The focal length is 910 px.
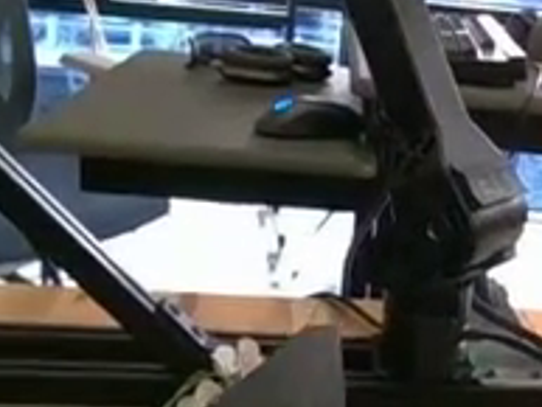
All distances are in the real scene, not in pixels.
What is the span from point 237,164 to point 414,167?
0.426 meters

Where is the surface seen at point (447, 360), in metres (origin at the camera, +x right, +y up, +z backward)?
(0.113, -0.101, -0.575)

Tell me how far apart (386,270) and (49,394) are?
0.696 ft

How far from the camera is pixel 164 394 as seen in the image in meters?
0.573

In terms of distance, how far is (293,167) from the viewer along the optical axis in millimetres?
939

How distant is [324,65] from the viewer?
1.265m

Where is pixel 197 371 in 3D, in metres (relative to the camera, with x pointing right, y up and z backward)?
(-0.040, -0.098, -0.552)

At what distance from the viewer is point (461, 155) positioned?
535 millimetres

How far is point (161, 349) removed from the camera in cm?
55.8

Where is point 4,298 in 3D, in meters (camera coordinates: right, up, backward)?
(-0.185, -0.069, -0.705)

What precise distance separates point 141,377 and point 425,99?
0.239 metres

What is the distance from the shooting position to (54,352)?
61.1 cm

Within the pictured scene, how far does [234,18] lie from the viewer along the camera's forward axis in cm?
325.9

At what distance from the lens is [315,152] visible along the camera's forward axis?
3.162 feet

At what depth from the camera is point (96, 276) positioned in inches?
21.45
